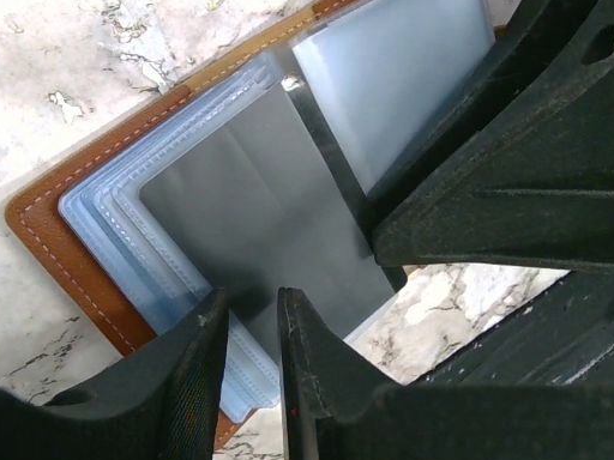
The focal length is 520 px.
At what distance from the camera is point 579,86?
126 mm

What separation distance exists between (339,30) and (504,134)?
55mm

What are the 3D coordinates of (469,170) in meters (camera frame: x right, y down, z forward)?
(0.044, -0.016, 0.145)

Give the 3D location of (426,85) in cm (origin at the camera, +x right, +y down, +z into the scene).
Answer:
(3.8, -4.6, 16.7)

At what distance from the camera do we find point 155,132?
134 millimetres

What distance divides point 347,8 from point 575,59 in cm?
6.4

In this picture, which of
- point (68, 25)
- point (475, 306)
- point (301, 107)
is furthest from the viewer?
point (475, 306)

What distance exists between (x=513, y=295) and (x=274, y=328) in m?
0.137

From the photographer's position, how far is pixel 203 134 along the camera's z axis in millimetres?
138

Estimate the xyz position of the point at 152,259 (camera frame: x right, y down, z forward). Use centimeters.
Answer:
(-4.2, 0.8, 13.9)

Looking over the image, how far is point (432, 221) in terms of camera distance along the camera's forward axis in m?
0.156

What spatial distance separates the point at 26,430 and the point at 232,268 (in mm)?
116

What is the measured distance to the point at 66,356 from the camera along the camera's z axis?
0.466 feet

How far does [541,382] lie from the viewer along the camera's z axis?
11.03 inches

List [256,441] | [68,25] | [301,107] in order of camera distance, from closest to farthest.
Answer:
[68,25] → [301,107] → [256,441]

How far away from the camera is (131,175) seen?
0.430ft

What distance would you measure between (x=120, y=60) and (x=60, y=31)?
0.050ft

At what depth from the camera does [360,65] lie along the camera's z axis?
156 mm

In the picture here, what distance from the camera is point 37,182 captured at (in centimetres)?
12.6

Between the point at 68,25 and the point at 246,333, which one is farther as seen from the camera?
the point at 246,333

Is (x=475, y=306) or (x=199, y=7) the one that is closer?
(x=199, y=7)

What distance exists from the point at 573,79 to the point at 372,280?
8.5cm

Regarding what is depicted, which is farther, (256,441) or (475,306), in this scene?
(475,306)
